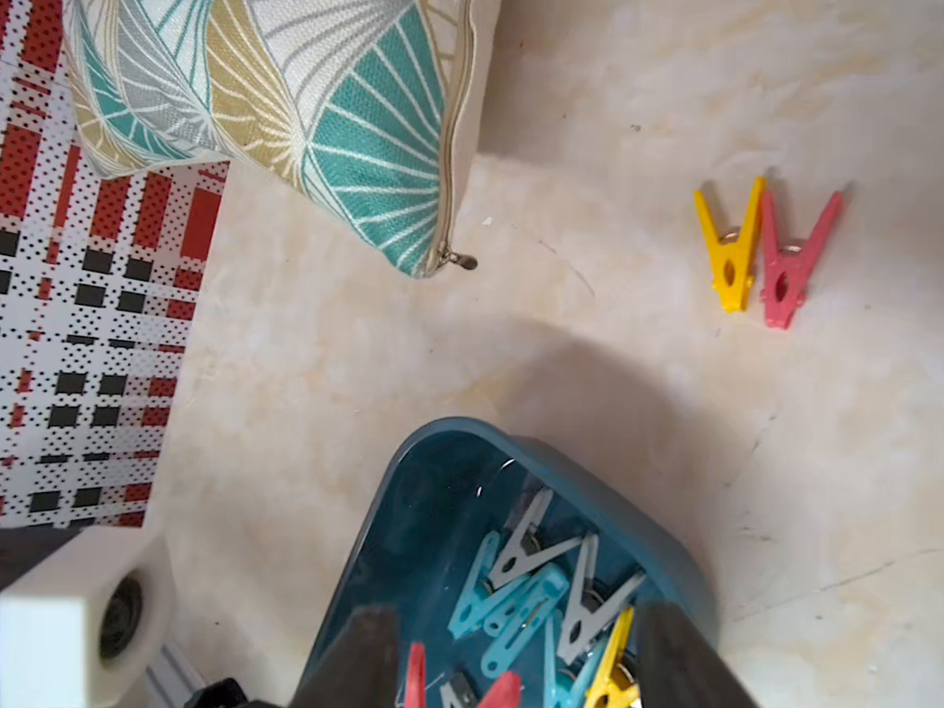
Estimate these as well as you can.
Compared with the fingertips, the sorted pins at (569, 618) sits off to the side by 0.023 m right.
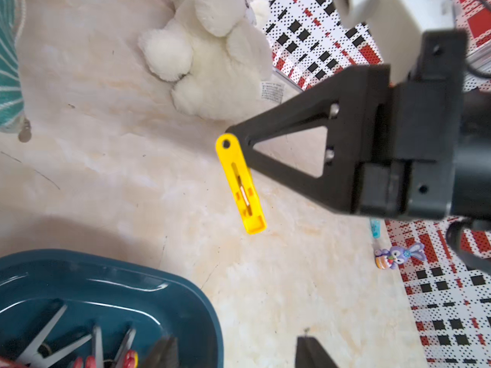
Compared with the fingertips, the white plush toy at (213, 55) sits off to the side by 0.025 m left.
